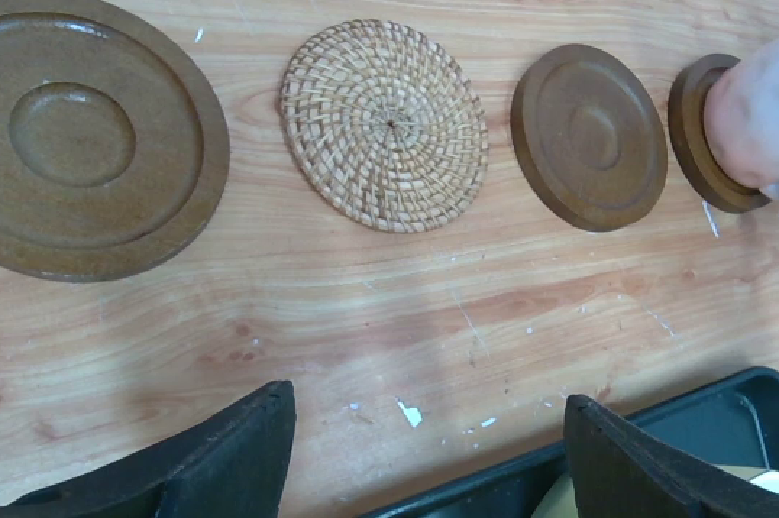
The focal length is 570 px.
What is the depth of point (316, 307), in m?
0.25
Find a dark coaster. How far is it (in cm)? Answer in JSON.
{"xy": [587, 130], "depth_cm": 32.5}
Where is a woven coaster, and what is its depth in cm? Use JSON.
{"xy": [384, 116], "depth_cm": 27.0}
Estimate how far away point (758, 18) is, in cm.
42.9
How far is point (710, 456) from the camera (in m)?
0.35
